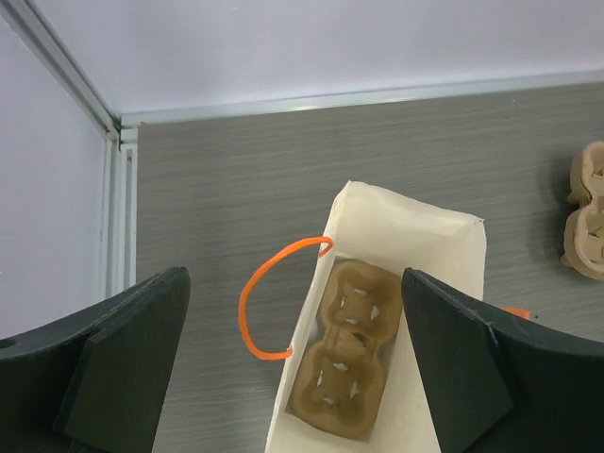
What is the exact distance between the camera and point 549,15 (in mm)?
570

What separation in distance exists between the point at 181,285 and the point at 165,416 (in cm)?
42.9

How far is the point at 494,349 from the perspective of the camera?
79 millimetres

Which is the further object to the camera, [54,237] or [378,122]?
[378,122]

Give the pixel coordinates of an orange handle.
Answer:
(242, 315)

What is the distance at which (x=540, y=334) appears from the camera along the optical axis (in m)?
0.079

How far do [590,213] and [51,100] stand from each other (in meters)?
0.769

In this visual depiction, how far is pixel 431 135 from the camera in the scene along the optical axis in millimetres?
634

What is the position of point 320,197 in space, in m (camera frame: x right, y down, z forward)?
(0.028, -0.049, 0.589)

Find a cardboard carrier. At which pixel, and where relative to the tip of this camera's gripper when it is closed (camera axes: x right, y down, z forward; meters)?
(341, 354), offset (0.054, 0.149, 0.342)

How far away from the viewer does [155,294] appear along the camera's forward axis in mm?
113

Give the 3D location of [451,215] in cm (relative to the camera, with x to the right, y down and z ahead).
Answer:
(12.0, -1.0, 29.7)

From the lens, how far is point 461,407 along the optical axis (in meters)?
0.095

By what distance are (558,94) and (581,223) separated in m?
0.293

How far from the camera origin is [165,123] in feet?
2.055

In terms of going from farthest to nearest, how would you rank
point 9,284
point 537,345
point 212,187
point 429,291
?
point 212,187 > point 9,284 > point 429,291 > point 537,345

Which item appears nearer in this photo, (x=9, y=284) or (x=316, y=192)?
(x=9, y=284)

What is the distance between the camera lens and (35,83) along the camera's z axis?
0.464m

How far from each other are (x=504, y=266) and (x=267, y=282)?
359 millimetres
